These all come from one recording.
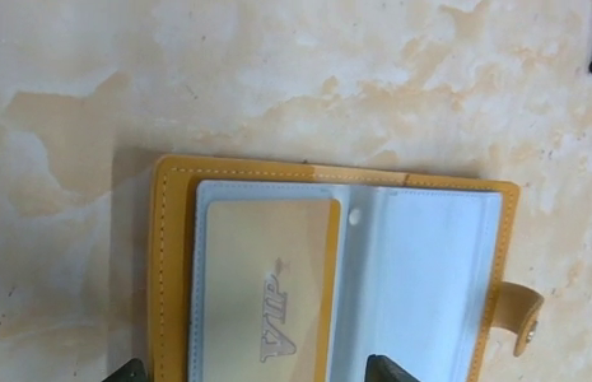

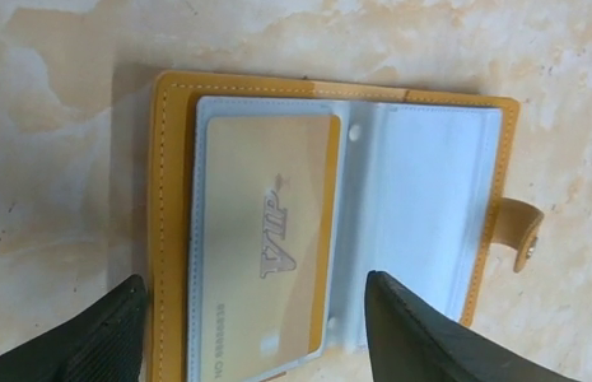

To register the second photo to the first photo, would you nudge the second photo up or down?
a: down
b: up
a
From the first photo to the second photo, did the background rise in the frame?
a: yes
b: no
a
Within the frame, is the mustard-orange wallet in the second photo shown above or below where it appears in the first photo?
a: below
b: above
b
